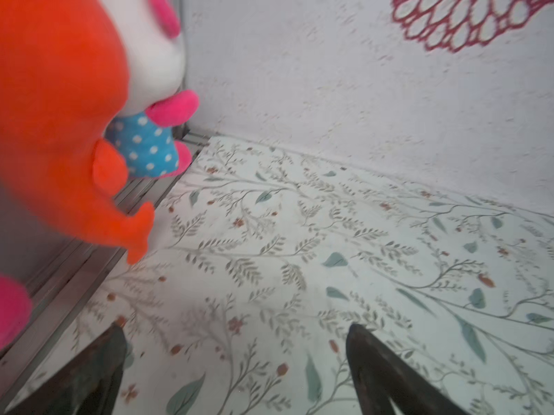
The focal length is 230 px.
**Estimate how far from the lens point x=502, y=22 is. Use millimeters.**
Approximately 320 millimeters.

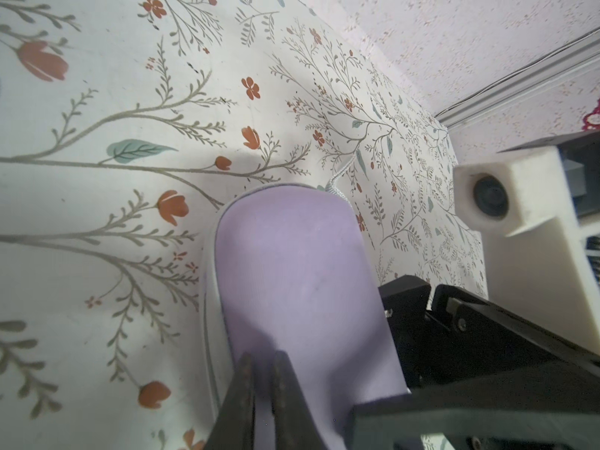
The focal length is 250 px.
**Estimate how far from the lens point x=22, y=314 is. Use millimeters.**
Approximately 68 millimeters.

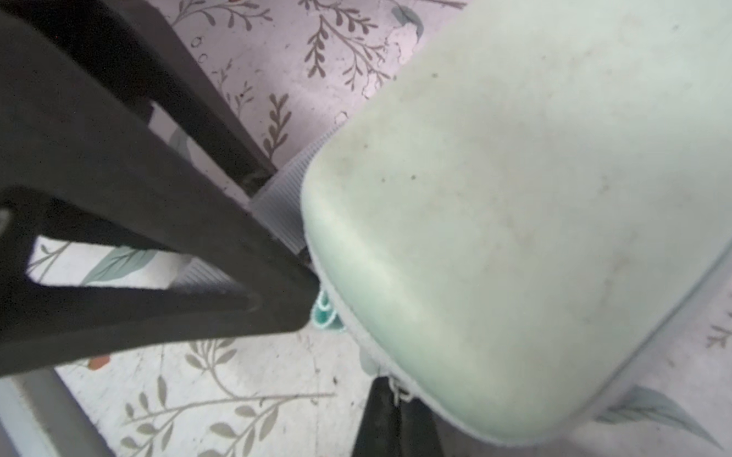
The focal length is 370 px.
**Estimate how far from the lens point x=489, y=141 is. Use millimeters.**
Approximately 84 millimeters.

